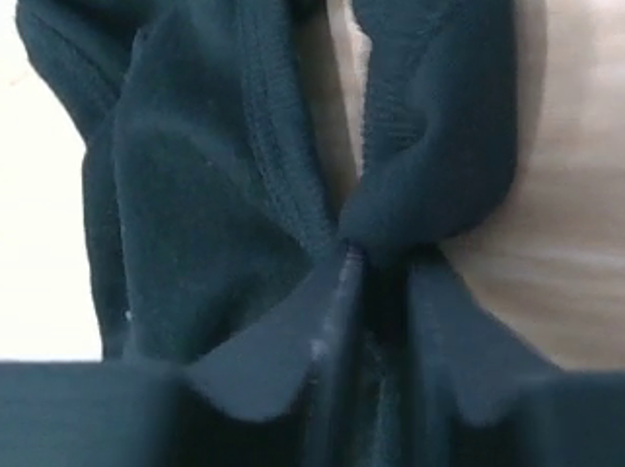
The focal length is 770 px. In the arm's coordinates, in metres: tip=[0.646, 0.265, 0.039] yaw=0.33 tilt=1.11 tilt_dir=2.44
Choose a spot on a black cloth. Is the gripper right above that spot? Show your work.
Black cloth: pixel (170, 69)
Where the gripper would land: (414, 254)
Error right in the picture ~ -0.062 m
Error up in the picture ~ 0.041 m
Picture right, in the arm's axes = (cos(yaw), sin(yaw)) = (cos(0.33), sin(0.33)) = (0.946, 0.324)
Picture up, in the arm's axes = (-sin(yaw), cos(yaw)) = (-0.324, 0.946)
Move = error right * picture right + error up * picture up = -0.062 * (0.946, 0.324) + 0.041 * (-0.324, 0.946) = (-0.072, 0.019) m
Goal = tip + move = (0.646, 0.265) + (-0.072, 0.019) = (0.574, 0.284) m
Distance to move = sqrt((-0.072)**2 + 0.019**2) = 0.074 m
Lined up (within 0.02 m)? 0.074 >= 0.02, so no
